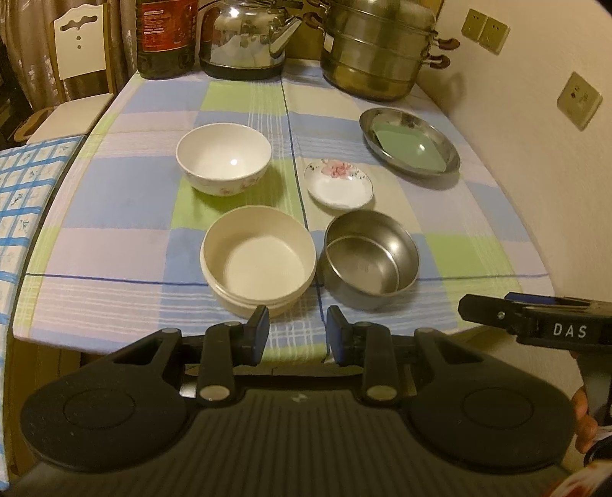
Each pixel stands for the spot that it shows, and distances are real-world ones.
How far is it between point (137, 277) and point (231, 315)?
0.387 feet

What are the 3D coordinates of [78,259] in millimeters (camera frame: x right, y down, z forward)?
(-275, 20, 276)

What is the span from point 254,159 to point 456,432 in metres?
0.38

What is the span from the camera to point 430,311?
32.1 cm

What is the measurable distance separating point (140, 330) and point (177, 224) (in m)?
0.14

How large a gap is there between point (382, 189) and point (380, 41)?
0.36m

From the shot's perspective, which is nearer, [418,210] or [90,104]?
[418,210]

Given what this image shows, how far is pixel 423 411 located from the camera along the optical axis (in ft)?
0.17

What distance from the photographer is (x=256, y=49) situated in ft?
1.77

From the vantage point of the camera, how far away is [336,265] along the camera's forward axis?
1.101 feet

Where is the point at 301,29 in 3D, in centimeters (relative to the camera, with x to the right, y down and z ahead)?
(0.4, -60.3, 64.0)

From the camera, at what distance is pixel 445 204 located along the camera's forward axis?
44.2 centimetres

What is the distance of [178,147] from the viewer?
1.081 ft

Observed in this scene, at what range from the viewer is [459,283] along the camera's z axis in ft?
1.16

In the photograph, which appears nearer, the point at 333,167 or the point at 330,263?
the point at 330,263

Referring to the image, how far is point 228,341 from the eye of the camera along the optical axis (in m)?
0.09

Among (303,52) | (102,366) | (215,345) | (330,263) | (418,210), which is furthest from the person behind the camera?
(303,52)

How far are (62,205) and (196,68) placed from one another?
505 mm

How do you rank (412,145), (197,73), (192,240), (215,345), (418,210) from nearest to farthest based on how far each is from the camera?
(215,345) < (192,240) < (418,210) < (412,145) < (197,73)

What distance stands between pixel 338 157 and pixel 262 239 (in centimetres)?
21.9

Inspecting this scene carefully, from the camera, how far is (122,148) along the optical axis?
399mm

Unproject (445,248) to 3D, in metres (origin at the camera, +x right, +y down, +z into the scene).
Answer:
(0.215, 0.008, 0.383)

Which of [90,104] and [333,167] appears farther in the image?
[90,104]
